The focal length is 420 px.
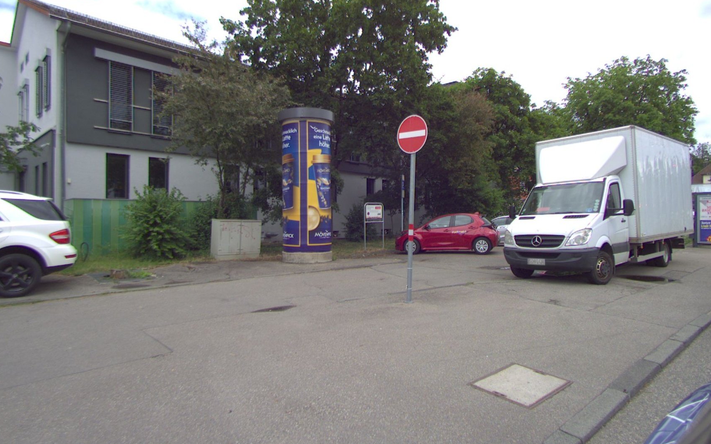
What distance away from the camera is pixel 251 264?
10740 millimetres

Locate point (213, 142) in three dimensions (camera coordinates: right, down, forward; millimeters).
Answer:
(-3745, -2031, 10845)

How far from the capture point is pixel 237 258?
12.1 m

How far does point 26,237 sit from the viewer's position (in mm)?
7105

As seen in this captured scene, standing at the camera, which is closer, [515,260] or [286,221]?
[515,260]

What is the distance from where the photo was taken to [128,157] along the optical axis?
1547cm

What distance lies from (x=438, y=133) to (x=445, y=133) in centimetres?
73

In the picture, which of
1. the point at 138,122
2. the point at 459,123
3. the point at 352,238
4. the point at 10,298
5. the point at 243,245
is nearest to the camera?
the point at 10,298

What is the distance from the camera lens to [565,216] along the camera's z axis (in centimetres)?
887

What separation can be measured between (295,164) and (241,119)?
1826 mm

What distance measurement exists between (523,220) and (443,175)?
13.1 metres

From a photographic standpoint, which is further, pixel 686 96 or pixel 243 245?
pixel 686 96

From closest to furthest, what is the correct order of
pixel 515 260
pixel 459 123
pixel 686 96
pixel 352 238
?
pixel 515 260
pixel 459 123
pixel 352 238
pixel 686 96

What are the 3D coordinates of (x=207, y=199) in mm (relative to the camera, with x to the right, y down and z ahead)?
(-5134, -761, 14305)

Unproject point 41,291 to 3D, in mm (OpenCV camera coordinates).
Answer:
(-5629, 1206, 7363)

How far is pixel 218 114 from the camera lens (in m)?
11.3

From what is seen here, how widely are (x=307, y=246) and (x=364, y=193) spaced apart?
1392cm

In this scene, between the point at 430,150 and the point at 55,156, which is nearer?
the point at 55,156

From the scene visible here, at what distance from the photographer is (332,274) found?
9715mm

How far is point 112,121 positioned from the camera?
50.4ft

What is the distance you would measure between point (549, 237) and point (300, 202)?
621 cm

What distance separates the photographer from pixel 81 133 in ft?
46.7

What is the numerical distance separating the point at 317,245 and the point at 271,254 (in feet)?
8.43
